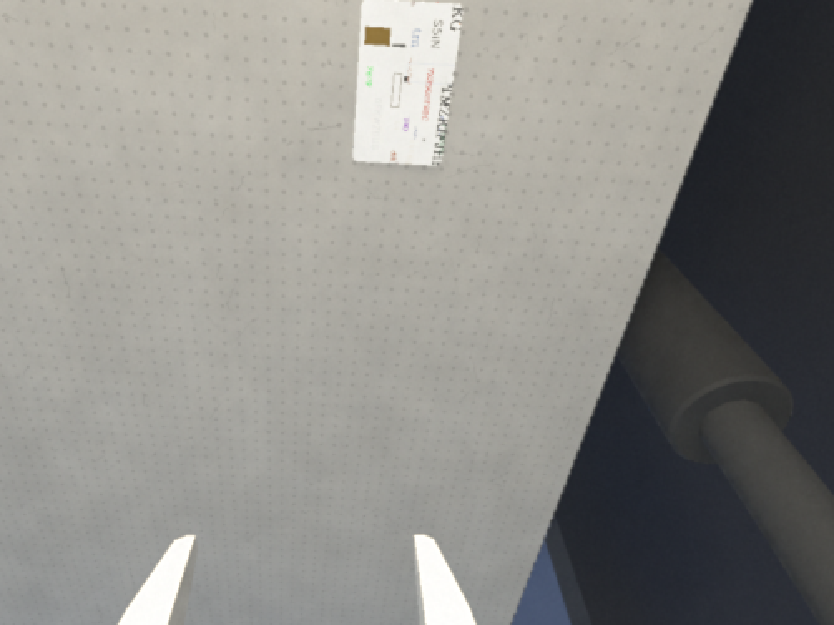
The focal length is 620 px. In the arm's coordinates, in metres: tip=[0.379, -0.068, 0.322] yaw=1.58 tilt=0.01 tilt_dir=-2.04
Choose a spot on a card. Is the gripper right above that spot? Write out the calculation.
Card: at (404, 80)
Where the gripper would land: (336, 137)
Error right in the image ~ 0.039 m
Error up in the image ~ 0.032 m
Image right, in the arm's axes = (cos(yaw), sin(yaw)) = (cos(1.58), sin(1.58)) = (-0.009, 1.000)
Image up, in the arm's axes = (-sin(yaw), cos(yaw)) = (-1.000, -0.009)
Move = error right * image right + error up * image up = 0.039 * (-0.009, 1.000) + 0.032 * (-1.000, -0.009) = (-0.032, 0.039) m
New position = tip + move = (0.379, -0.068) + (-0.032, 0.039) = (0.347, -0.029) m
Distance to move = sqrt((-0.032)**2 + 0.039**2) = 0.050 m
Lined up (within 0.02 m)? 0.050 >= 0.02, so no
